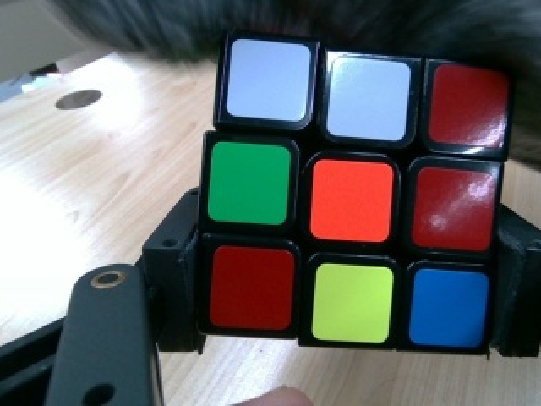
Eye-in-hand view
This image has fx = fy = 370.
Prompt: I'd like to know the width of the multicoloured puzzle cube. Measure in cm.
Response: 6.3 centimetres

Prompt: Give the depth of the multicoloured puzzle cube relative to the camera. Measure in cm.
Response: 7.7 centimetres

